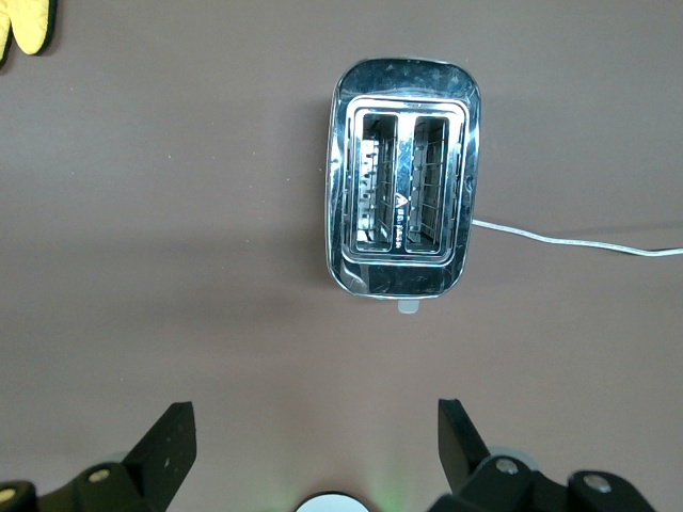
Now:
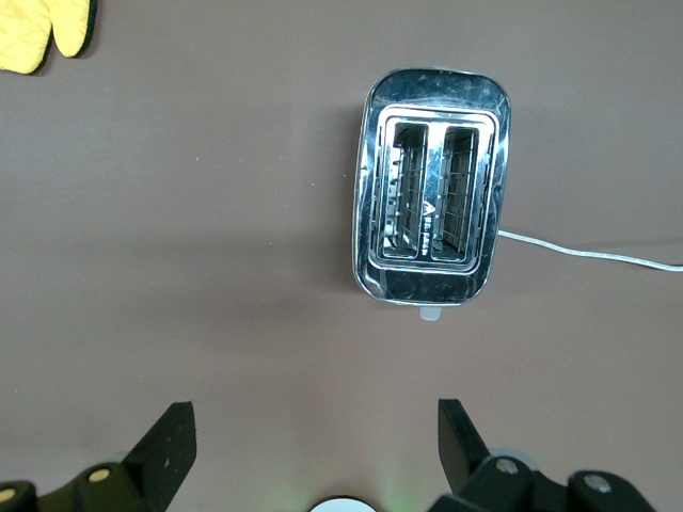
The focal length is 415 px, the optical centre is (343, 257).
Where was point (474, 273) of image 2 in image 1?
[449, 264]
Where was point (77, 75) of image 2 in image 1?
[40, 73]
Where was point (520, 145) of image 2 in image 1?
[495, 134]
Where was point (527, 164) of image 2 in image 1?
[503, 153]
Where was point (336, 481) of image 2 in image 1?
[323, 477]
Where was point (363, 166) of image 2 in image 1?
[333, 160]
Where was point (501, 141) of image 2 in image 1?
[471, 130]
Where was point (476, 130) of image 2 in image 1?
[446, 120]
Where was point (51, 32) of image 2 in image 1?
[10, 29]
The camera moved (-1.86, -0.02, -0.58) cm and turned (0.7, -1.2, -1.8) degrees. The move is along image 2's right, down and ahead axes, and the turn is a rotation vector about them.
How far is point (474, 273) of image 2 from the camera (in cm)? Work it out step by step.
Match in image 1: (449, 264)
Lens distortion: small
Without the rotation = (449, 264) rotated by (-0.7, 1.2, 1.8) degrees = (458, 273)
Parallax in x = 458 − 474 = -16 px
Pixels from centre = 458 − 343 = 115 px
Depth = (focal length × move right − pixels from centre × move ahead) / parallax = (415 × (-1.86) − 115 × (-0.58)) / (-16) = (-771.9 − (-66.7)) / (-16) = -705.2 / (-16) = 44.1 cm
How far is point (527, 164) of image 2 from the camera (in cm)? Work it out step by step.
Match in image 1: (503, 153)
Lens distortion: small
Without the rotation = (503, 153) rotated by (-0.7, 1.2, 1.8) degrees = (516, 163)
Parallax in x = 516 − 527 = -11 px
Pixels from centre = 516 − 343 = 173 px
Depth = (focal length × move right − pixels from centre × move ahead) / parallax = (415 × (-1.86) − 173 × (-0.58)) / (-11) = (-771.9 − (-100.34)) / (-11) = -671.56 / (-11) = 61.1 cm
